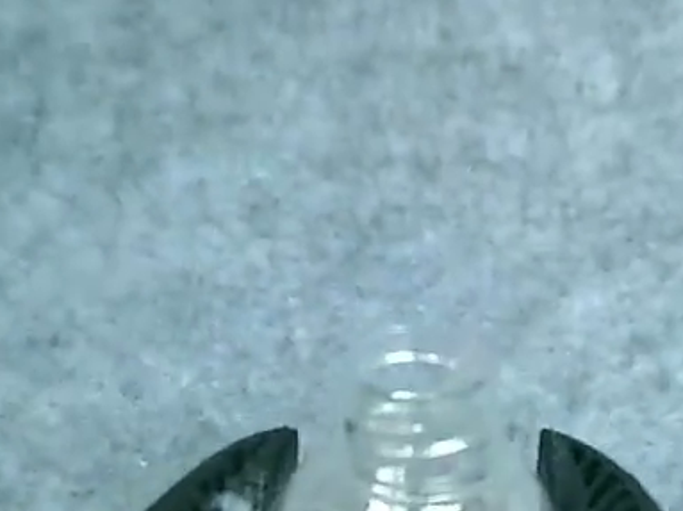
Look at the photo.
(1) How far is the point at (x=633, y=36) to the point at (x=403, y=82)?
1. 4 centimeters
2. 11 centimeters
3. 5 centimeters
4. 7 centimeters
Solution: 1
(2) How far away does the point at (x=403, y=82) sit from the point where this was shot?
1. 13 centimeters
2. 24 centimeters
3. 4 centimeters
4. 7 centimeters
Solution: 1
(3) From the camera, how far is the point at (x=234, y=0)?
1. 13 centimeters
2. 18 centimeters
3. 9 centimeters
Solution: 1
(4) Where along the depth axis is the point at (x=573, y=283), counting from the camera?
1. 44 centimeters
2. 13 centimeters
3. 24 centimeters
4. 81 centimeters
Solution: 2
